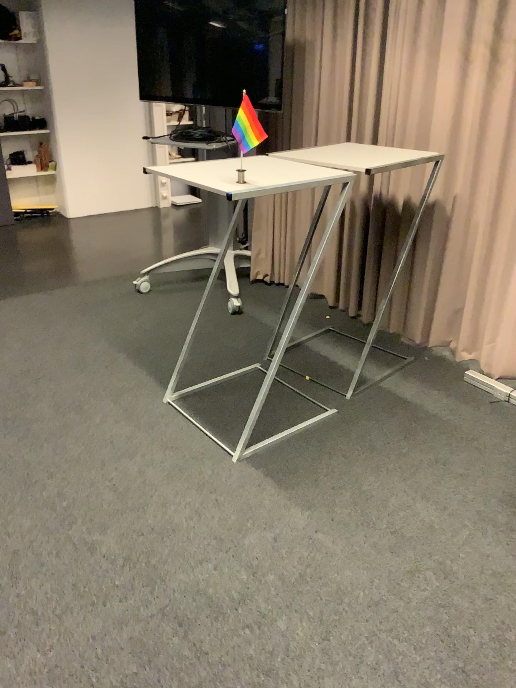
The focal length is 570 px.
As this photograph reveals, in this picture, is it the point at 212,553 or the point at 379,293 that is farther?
the point at 379,293

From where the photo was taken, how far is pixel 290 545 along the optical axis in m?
1.93

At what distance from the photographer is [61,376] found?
2.96m

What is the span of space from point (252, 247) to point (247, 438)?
206 cm

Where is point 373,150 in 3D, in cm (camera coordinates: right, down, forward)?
(56, -89, 274)

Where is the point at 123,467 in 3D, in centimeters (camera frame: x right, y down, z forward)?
(-54, 53, 231)

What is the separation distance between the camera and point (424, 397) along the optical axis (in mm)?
2832

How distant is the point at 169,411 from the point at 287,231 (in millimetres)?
1789

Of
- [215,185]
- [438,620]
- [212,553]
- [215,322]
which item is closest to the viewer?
[438,620]

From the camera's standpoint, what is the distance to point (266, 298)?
13.3 feet

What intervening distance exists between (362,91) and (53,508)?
8.66 feet

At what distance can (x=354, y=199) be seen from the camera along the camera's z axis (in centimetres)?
333

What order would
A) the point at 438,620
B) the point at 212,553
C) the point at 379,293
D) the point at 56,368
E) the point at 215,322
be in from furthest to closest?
the point at 215,322 → the point at 56,368 → the point at 379,293 → the point at 212,553 → the point at 438,620

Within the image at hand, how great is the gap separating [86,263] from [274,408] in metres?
2.62

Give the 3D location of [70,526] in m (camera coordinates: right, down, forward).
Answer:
(-0.66, 0.67, 2.01)

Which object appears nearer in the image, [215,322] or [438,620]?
[438,620]

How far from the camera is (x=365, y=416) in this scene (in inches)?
105

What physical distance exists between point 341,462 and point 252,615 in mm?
818

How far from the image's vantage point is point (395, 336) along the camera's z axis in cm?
335

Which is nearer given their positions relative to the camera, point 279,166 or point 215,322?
point 279,166

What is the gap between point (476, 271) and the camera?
291 centimetres

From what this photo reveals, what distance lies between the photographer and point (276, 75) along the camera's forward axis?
345cm

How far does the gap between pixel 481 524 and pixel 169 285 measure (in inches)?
111
